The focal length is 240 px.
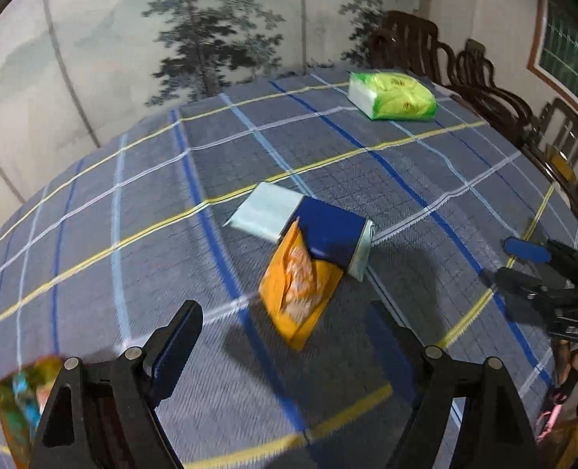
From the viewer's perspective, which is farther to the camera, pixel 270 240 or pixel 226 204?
pixel 226 204

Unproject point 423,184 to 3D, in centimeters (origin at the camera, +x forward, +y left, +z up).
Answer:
(24.5, -15.7, 5.8)

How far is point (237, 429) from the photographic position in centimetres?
12.0

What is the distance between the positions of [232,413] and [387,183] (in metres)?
0.257

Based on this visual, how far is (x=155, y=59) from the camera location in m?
0.587

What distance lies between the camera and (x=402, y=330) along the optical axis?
0.083m

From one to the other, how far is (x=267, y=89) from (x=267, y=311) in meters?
0.409

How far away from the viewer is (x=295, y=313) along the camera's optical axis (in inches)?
5.85

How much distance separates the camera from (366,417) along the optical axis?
12.2cm

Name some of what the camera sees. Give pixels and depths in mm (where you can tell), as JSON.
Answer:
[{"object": "orange snack packet", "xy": [299, 284], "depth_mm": 150}, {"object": "checked counter", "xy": [422, 176], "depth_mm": 253}, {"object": "gold tin", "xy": [19, 399]}, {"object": "blue-and-white pack", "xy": [324, 231], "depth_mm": 192}]

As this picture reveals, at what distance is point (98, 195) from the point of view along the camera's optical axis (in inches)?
10.05

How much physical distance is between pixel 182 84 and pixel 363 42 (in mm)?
970

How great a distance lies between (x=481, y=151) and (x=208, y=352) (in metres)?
0.476

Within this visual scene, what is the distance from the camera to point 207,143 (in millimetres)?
299

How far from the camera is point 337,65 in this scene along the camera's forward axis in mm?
1026

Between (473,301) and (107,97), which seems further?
(107,97)

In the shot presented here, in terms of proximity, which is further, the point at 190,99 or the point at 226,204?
the point at 190,99

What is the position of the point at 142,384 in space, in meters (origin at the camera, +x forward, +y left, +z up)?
(0.056, 0.047, -0.048)
